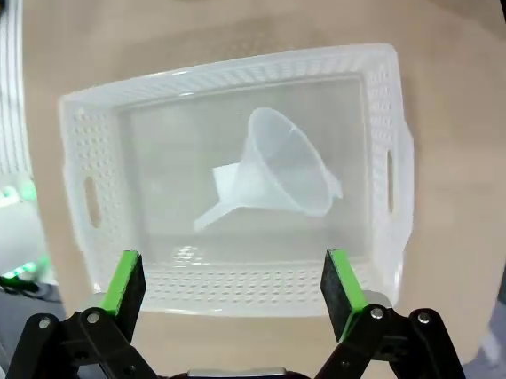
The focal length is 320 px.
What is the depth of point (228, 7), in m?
0.292
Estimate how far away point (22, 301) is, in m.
1.545
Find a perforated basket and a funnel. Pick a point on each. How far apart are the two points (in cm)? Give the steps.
Perforated basket: at (215, 274), depth ≈ 32.8 cm
Funnel: at (281, 174), depth ≈ 30.8 cm
Gap across the image ≈ 12.5 cm
Depth gap = 32.8 − 30.8 = 2.0 cm
Distance = √(gap across the image² + depth gap²) = √(12.5² + 2.0²) = 12.7 cm
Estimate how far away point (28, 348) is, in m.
0.073
